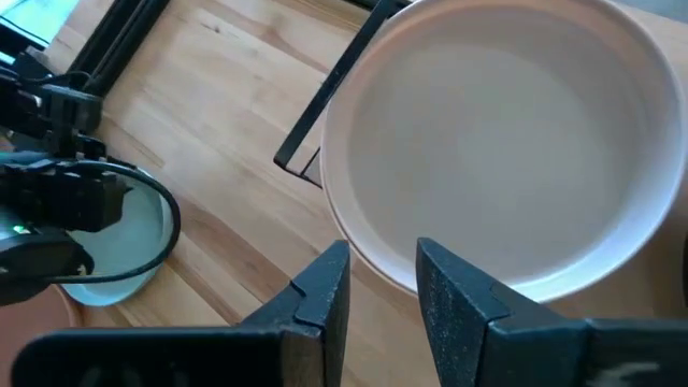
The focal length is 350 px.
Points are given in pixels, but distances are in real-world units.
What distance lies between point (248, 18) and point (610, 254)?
0.497 meters

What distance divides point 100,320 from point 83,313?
0.033 m

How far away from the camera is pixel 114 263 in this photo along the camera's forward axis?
465 mm

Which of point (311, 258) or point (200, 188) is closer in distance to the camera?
point (311, 258)

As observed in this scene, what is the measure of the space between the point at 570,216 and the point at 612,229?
2.0 cm

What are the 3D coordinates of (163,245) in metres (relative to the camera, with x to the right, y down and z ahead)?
(-0.238, 0.065, 0.444)

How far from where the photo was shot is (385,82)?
0.756 ft

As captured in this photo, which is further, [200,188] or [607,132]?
[200,188]

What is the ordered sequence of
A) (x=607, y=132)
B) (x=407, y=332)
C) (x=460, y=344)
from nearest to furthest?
(x=460, y=344), (x=607, y=132), (x=407, y=332)

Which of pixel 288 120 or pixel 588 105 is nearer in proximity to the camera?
pixel 588 105

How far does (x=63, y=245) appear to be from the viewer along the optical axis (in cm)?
26.4

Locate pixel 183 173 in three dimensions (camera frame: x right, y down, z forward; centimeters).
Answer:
(-22.3, -2.8, 46.5)

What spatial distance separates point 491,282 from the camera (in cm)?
7.4

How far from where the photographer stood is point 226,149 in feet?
1.485

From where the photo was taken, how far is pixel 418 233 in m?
0.218

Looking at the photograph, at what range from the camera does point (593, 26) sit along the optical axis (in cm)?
18.3

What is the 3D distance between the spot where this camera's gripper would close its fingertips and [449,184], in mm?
125

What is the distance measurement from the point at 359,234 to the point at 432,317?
0.129 m

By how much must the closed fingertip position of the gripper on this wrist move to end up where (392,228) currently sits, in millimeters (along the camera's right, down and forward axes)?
(17, 3, 114)

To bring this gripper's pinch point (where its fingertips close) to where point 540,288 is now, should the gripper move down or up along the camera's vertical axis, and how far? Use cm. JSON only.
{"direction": "down", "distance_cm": 3.1}

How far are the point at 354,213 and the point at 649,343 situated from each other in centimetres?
19.2

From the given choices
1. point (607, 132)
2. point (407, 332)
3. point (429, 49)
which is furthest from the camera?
point (407, 332)

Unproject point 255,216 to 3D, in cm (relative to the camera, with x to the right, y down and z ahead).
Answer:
(-11.4, 2.7, 42.3)

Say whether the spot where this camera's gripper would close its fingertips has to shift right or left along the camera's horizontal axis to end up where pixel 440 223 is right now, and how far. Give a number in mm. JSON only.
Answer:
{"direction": "right", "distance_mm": 46}

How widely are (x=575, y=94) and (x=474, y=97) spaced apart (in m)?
0.055

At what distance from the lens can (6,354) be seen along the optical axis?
48.7 cm

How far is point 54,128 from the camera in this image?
324 millimetres
